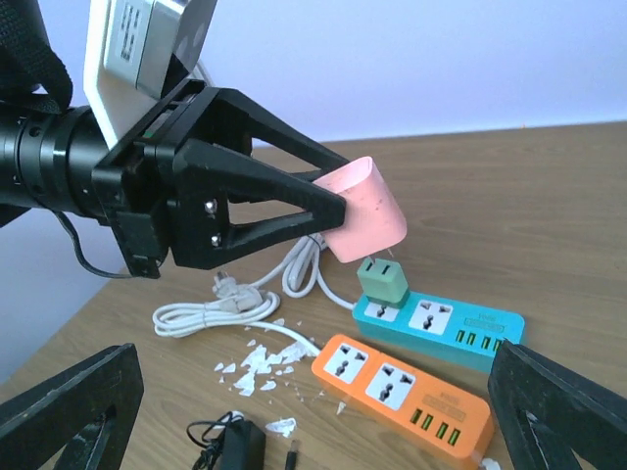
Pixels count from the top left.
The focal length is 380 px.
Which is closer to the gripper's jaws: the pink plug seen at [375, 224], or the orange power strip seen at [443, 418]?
The nearer one: the pink plug.

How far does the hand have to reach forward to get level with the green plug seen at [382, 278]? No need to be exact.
About 24 centimeters.

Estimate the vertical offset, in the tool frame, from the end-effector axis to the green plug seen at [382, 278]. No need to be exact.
In the gripper's own frame, the vertical correction needed to align with the green plug seen at [382, 278] is 12 centimeters down.

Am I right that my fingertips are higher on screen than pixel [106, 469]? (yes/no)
Yes.

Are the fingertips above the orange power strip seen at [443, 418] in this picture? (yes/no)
Yes.

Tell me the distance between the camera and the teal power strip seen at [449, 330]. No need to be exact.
Depth: 35 centimeters.

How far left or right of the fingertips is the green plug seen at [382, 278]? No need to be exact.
It comes to 6 centimeters to the right.

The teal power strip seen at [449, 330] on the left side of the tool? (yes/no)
No.

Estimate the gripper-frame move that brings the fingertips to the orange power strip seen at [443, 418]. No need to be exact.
It's 10 centimeters to the right, 18 centimeters down and 13 centimeters forward in the gripper's frame.

